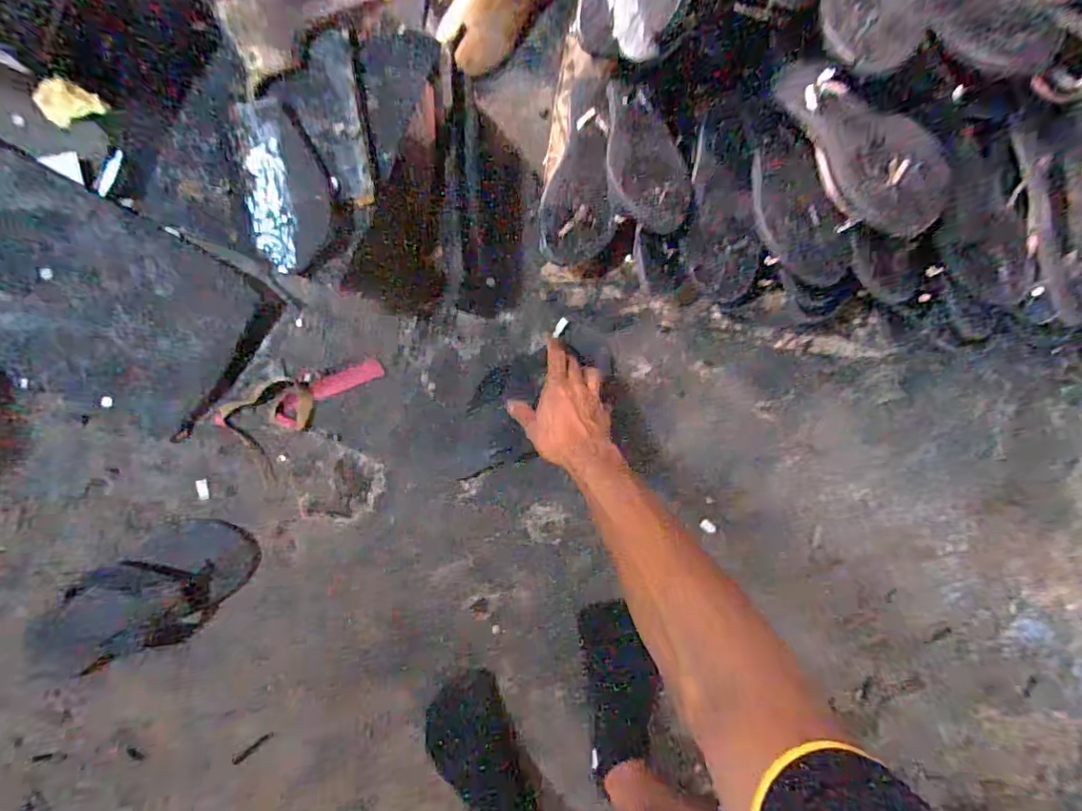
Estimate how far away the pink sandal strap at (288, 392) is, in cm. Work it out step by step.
Opposite edges: (212, 417), (384, 375)
Actual span ~ 22.1 cm
Span in pixels = sqrt((384 - 212)**2 + (417 - 375)**2) = 177 px
Focal length ~ 530 px
Distance = focal length * actual span / span in pixels = 530 * 22.1 / 177 = 66.2 cm
